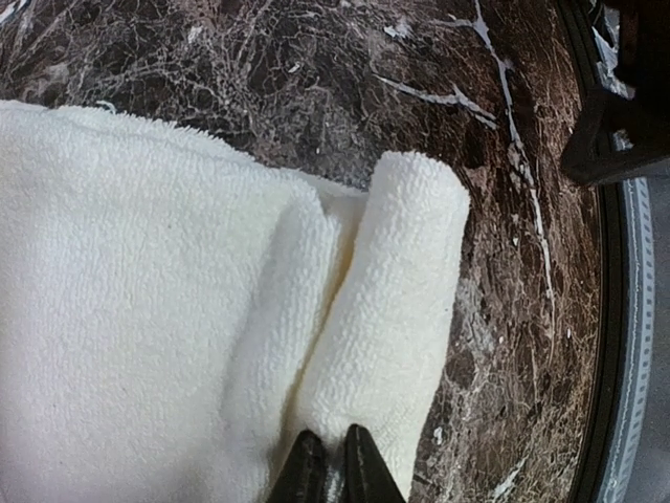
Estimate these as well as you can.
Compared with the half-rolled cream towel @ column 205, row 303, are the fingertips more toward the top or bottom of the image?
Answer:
Bottom.
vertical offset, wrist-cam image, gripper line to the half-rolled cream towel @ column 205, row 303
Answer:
Up: 1.6 inches.
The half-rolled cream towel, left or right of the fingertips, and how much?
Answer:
Left: 1.3 inches.
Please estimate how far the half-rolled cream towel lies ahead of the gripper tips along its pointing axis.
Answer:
0.4 inches.
